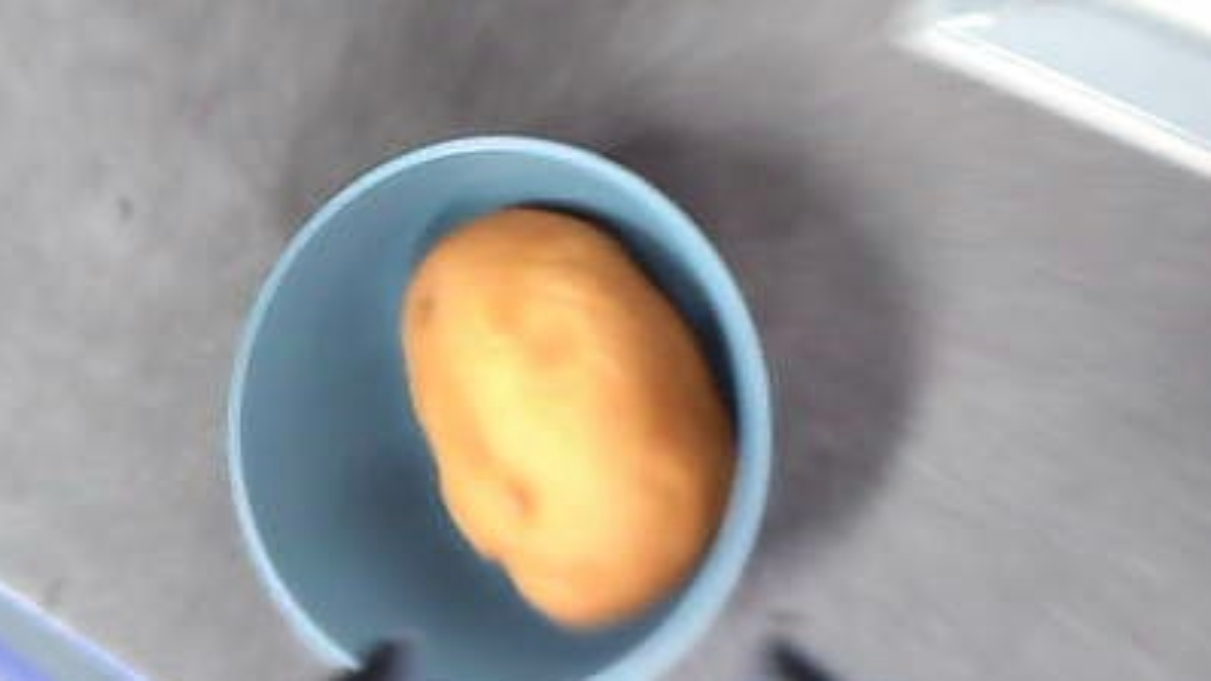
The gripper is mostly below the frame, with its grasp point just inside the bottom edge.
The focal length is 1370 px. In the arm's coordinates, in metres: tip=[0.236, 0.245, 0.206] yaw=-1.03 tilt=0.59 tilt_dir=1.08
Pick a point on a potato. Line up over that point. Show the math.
Potato: pixel (564, 421)
Where the gripper would land: (856, 618)
Error right in the picture ≈ -0.048 m
Error up in the picture ≈ 0.039 m
Picture right, in the arm's axes = (cos(yaw), sin(yaw)) = (cos(-1.03), sin(-1.03)) = (0.515, -0.857)
Picture up, in the arm's axes = (-sin(yaw), cos(yaw)) = (0.857, 0.515)
Move = error right · picture right + error up · picture up = -0.048 · (0.515, -0.857) + 0.039 · (0.857, 0.515) = (0.009, 0.061) m
New position = tip + move = (0.236, 0.245) + (0.009, 0.061) = (0.245, 0.306) m
Length of the move = √(0.009² + 0.061²) = 0.062 m
Lined up to begin with (within 0.02 m)? 0.062 ≥ 0.02, so no
